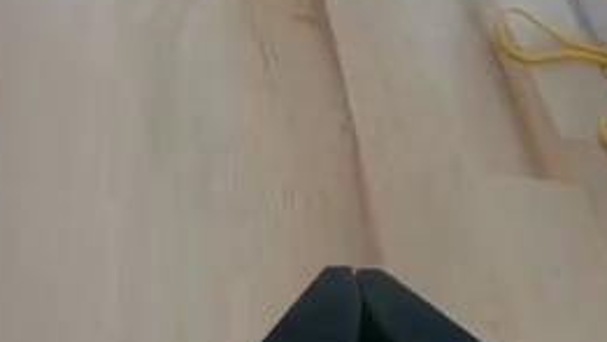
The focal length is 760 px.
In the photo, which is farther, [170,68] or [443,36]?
[443,36]

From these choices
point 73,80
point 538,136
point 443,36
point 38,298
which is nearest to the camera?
point 38,298

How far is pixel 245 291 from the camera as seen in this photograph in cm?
21.7

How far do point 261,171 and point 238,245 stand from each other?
0.03m

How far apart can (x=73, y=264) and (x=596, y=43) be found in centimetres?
27.9

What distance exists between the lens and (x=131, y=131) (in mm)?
243

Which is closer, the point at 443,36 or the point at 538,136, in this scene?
the point at 538,136

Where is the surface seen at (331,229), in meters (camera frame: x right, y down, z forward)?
(0.009, 0.019, 0.242)

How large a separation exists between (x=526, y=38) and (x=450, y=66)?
0.190 ft

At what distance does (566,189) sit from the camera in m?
0.29

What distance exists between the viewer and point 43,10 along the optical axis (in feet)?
0.88

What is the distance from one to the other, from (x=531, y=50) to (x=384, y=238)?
0.15 m

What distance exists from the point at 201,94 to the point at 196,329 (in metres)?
0.09

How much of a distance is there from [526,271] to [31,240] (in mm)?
159

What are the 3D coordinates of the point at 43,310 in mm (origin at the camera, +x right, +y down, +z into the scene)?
(-67, 36, 194)

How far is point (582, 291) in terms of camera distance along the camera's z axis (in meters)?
0.26

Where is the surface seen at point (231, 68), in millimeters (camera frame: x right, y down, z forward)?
(-27, -38, 279)

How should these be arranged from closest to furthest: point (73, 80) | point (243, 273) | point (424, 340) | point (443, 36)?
point (424, 340)
point (243, 273)
point (73, 80)
point (443, 36)

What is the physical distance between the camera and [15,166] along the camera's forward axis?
0.725ft

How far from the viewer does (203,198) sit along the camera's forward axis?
0.768 feet

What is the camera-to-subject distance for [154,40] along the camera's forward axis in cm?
27.5

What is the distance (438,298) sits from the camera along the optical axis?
0.775ft
